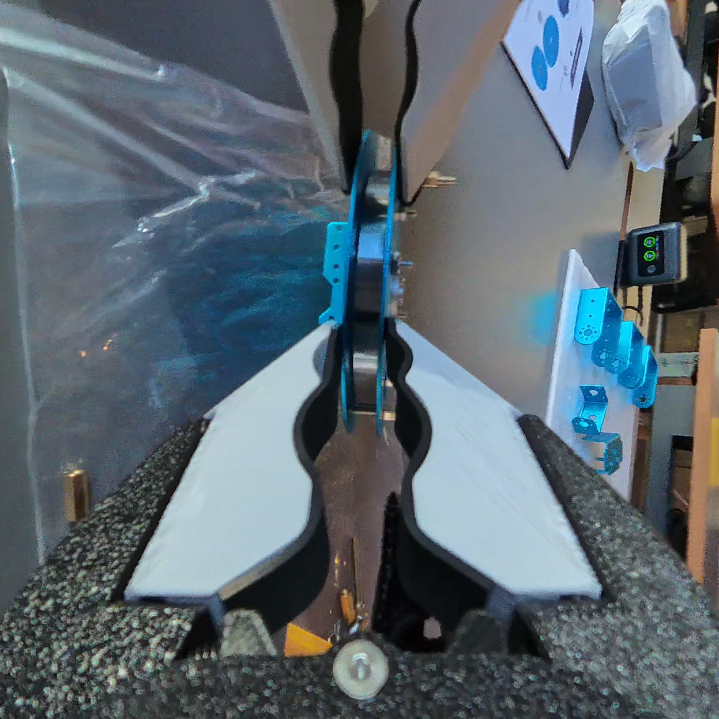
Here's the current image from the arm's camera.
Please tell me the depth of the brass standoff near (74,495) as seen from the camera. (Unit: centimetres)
around 15.1 centimeters

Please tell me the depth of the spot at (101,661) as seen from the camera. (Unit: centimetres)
around 5.5 centimeters

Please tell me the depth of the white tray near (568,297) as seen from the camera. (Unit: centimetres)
around 45.8 centimeters

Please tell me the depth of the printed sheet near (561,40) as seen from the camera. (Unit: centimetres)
around 45.5 centimeters

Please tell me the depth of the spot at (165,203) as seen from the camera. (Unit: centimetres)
around 17.8 centimeters

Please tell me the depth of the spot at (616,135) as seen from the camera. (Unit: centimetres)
around 59.2 centimeters

